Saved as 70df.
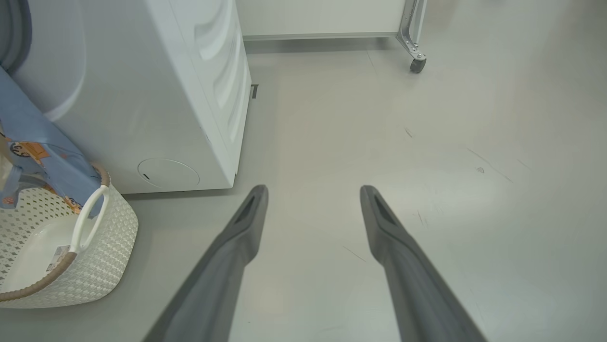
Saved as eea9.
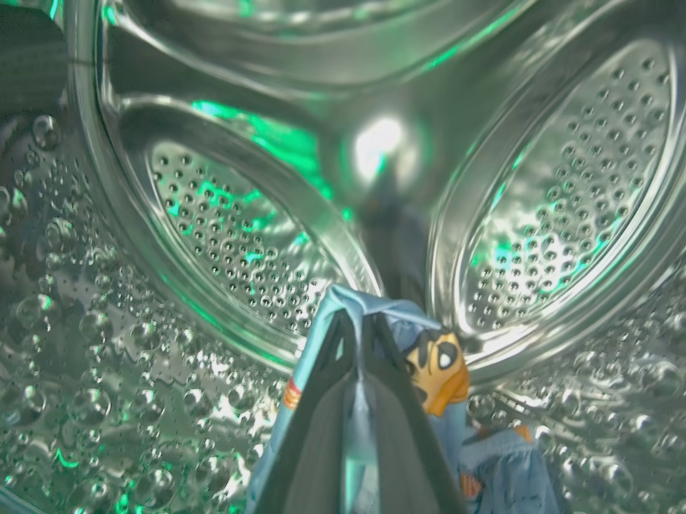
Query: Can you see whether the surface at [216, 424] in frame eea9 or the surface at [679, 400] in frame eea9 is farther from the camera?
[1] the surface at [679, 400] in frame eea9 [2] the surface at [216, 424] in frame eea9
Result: [2] the surface at [216, 424] in frame eea9
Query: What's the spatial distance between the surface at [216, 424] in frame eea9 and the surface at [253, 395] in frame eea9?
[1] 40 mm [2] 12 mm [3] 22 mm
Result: [1] 40 mm
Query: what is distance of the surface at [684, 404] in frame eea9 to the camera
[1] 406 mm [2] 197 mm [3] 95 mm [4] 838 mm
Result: [2] 197 mm
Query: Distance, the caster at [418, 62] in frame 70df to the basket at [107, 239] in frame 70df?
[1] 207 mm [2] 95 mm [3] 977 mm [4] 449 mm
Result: [3] 977 mm
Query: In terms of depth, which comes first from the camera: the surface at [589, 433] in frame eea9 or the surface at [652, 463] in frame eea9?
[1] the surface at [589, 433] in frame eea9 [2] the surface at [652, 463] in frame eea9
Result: [2] the surface at [652, 463] in frame eea9
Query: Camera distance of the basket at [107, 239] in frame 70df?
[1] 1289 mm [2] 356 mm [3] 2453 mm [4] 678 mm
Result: [2] 356 mm
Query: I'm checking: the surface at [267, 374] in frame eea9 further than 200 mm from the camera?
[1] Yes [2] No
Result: [1] Yes
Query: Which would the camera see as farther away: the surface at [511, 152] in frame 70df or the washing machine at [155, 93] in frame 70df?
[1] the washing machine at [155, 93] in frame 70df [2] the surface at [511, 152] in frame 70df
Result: [2] the surface at [511, 152] in frame 70df
